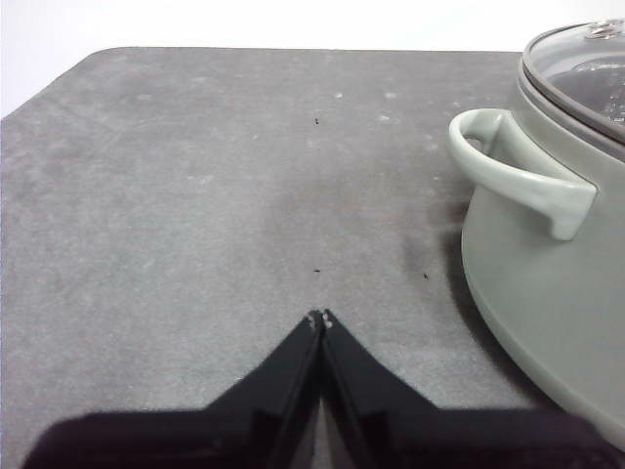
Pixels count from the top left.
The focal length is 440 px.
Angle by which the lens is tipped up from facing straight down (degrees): 52
